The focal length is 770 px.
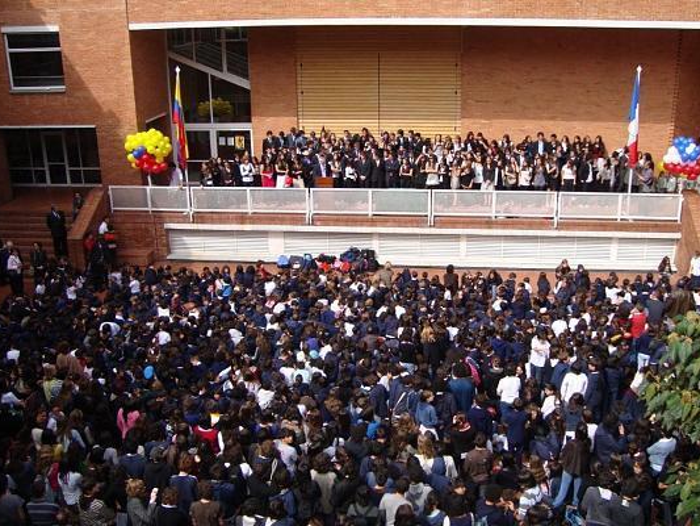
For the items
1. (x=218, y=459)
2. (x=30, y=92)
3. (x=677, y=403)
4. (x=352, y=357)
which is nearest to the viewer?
(x=677, y=403)

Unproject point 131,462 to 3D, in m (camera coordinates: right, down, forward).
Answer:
(-2.38, 2.17, 8.42)

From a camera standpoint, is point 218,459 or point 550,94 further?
point 550,94

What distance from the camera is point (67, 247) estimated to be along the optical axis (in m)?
20.0

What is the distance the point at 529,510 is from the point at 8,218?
1881 centimetres

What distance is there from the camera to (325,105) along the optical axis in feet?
80.8

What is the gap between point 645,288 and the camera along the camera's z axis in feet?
47.7

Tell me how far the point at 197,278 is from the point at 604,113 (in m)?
14.0

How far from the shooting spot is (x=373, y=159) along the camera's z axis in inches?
808

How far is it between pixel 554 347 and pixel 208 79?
710 inches

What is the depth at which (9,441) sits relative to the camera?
9382mm

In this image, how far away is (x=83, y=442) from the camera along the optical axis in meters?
9.31

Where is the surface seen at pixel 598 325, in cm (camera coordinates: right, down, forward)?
(404, 101, 1242)

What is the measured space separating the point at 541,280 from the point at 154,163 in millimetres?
10568

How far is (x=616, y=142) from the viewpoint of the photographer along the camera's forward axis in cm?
2359

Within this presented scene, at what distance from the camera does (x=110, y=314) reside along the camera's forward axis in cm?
1353

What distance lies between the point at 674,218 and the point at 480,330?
956 cm

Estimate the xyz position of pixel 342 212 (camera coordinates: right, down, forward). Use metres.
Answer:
(-0.20, -1.31, 19.86)

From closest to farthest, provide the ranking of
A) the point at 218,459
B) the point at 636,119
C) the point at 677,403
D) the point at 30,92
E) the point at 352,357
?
the point at 677,403 < the point at 218,459 < the point at 352,357 < the point at 636,119 < the point at 30,92

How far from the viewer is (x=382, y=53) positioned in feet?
78.6

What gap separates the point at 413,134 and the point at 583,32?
6.00 meters

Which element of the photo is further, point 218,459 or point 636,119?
point 636,119

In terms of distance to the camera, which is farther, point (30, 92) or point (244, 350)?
point (30, 92)
